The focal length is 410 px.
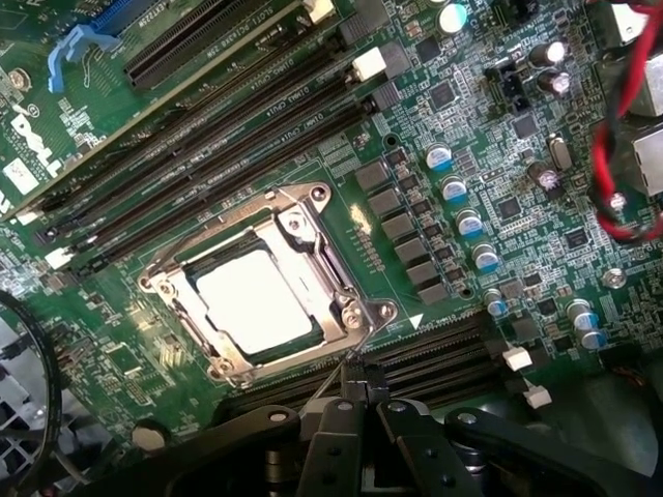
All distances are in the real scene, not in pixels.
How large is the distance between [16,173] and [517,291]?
217 mm

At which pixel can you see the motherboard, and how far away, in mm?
(487, 135), 137 mm

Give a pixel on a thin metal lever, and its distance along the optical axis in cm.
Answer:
(332, 378), 18.5 cm

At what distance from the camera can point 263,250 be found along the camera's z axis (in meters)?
0.16

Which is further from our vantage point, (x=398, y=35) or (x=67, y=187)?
(x=67, y=187)

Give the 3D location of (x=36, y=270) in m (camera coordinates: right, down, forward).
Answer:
(-0.145, 0.009, 0.198)

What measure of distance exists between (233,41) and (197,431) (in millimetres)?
198

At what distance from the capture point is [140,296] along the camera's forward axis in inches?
7.61

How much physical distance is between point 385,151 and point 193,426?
183 millimetres

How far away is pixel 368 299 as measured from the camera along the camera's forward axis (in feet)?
0.56

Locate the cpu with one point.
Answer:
[254,300]

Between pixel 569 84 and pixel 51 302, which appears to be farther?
pixel 51 302

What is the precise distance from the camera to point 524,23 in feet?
0.40

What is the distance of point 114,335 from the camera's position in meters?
0.21

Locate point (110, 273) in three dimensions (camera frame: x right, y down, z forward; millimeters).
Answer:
(-104, 10, 191)

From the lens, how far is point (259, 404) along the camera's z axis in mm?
203

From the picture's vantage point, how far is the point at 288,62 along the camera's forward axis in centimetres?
13.7

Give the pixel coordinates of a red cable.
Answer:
(602, 157)

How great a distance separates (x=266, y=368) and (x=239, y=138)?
0.11 metres

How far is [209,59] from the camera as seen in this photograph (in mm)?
142

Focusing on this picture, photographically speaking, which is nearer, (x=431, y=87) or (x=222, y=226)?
(x=431, y=87)
